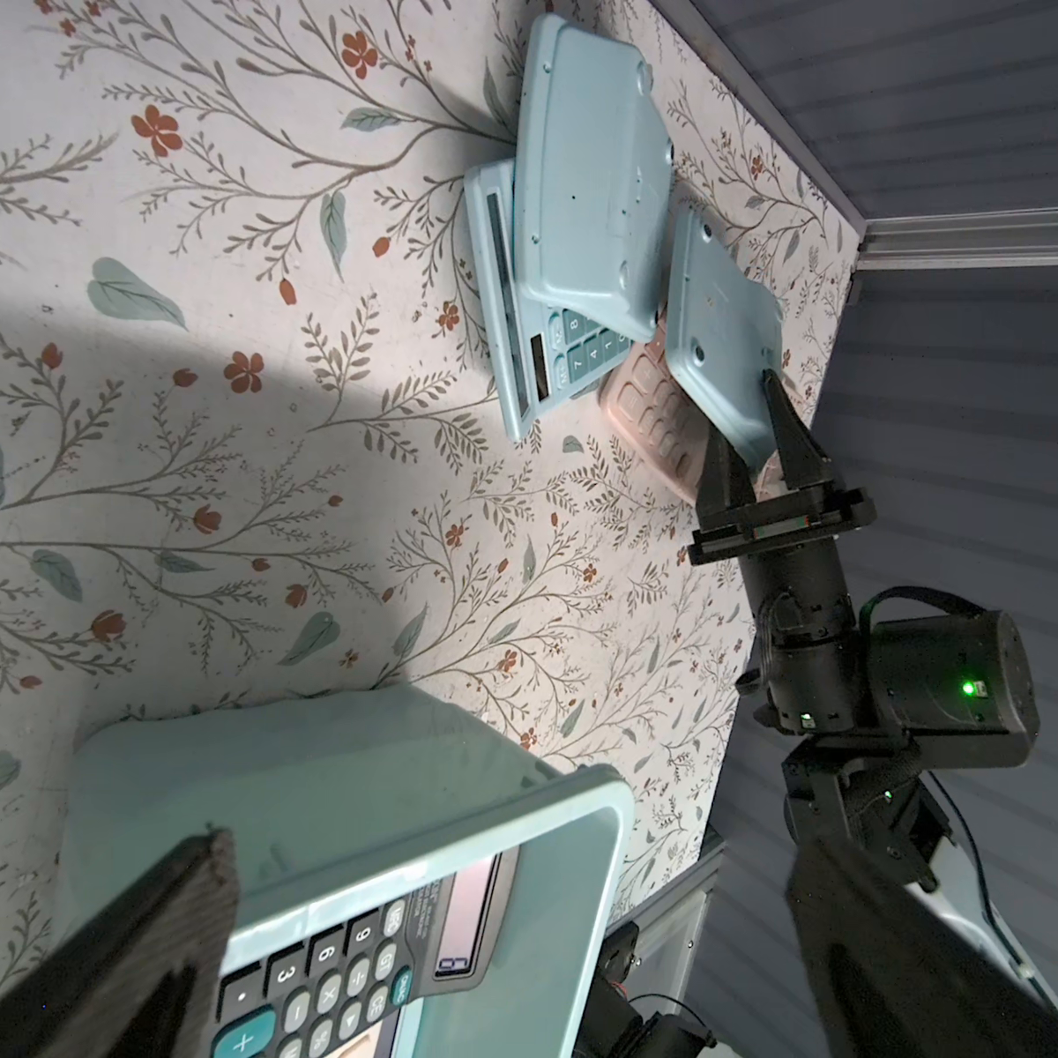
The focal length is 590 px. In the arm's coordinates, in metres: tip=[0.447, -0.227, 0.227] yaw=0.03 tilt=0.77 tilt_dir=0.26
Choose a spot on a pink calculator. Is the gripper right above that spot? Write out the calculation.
Pink calculator: at (656, 416)
Going straight down, the gripper lands at: (150, 544)
Offset right in the picture ≈ 0.313 m
Offset up in the picture ≈ 0.021 m
Picture right, in the arm's axes = (cos(yaw), sin(yaw)) = (cos(0.03), sin(0.03)) = (1.000, 0.030)
Picture up, in the arm's axes = (-sin(yaw), cos(yaw)) = (-0.030, 1.000)
Move = offset right × picture right + offset up × picture up = 0.313 × (1.000, 0.030) + 0.021 × (-0.030, 1.000) = (0.312, 0.030) m
Target = tip + move = (0.447, -0.227) + (0.312, 0.030) = (0.759, -0.197) m
Length of the move = √(0.312² + 0.030²) = 0.313 m
Lined up (within 0.02 m)? 0.313 ≥ 0.02, so no
